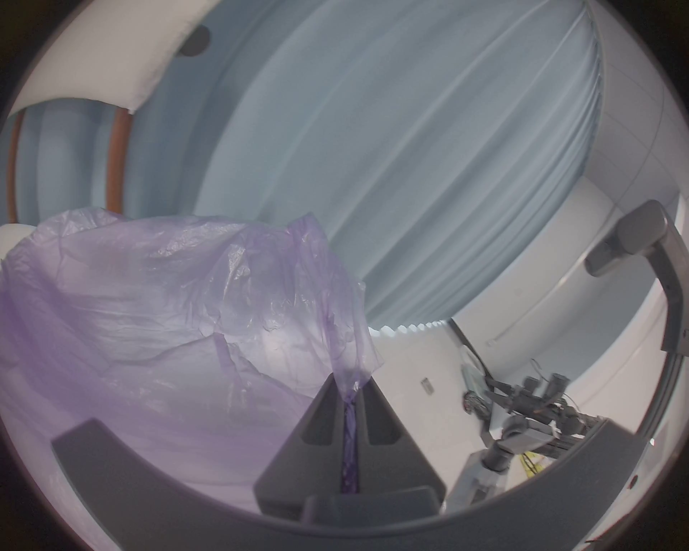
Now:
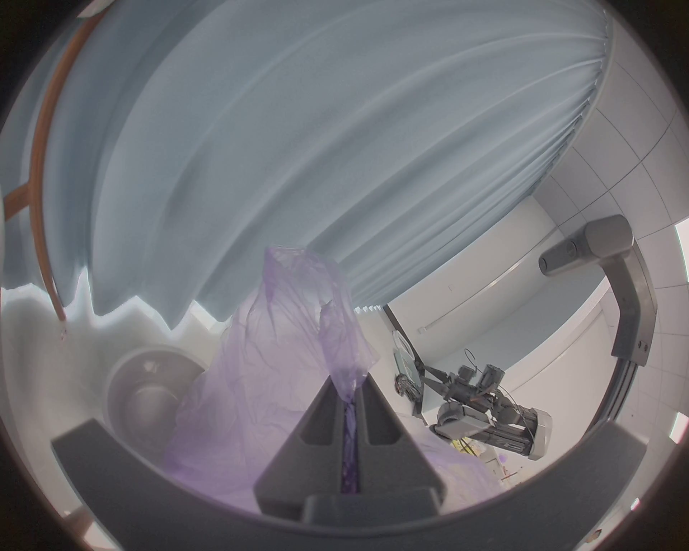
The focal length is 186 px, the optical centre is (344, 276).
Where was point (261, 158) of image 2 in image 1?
[317, 205]
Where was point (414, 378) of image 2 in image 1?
[483, 395]
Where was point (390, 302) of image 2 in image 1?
[454, 316]
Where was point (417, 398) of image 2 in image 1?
[487, 416]
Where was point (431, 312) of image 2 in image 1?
[499, 322]
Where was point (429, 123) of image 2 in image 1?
[459, 138]
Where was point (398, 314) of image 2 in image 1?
[465, 328]
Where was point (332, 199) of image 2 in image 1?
[384, 228]
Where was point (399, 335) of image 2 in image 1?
[466, 350]
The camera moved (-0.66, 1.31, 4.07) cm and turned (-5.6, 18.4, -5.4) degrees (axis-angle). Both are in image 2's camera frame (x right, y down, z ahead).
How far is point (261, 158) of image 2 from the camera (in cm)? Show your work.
Match in image 1: (317, 205)
Lens distortion: too large to triangulate
Depth ≈ 24.5 cm
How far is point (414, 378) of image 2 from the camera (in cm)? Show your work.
Match in image 1: (483, 395)
Lens distortion: too large to triangulate
Depth ≈ 155.5 cm
